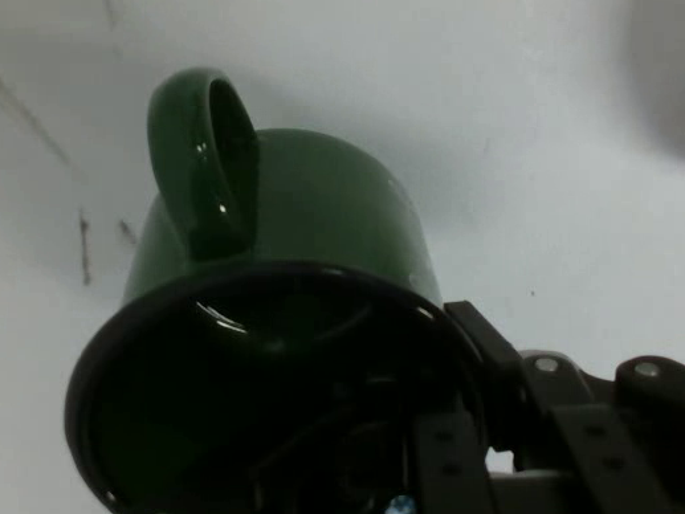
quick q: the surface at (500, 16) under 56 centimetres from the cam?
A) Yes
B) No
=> A
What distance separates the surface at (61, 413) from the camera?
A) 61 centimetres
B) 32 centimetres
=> B
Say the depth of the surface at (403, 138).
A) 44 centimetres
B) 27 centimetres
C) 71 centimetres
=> B
